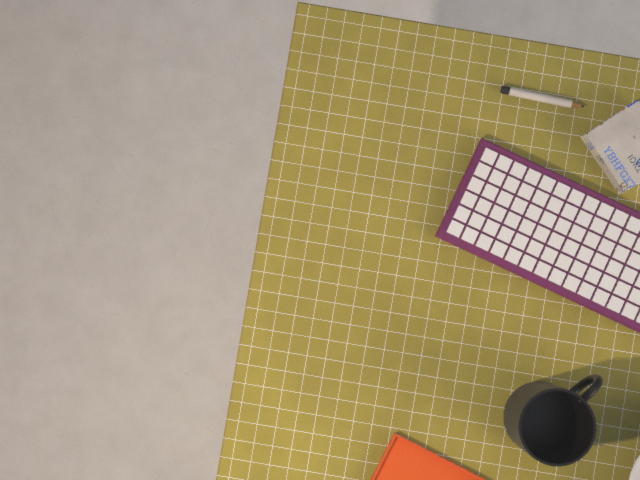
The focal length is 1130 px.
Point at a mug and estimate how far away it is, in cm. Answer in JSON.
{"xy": [553, 420], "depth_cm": 134.1}
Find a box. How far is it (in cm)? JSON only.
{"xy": [618, 147], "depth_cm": 133.3}
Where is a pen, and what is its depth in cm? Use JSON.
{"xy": [539, 97], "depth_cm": 135.5}
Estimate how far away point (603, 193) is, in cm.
135.9
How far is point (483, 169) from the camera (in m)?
1.343
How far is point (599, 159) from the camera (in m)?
1.345
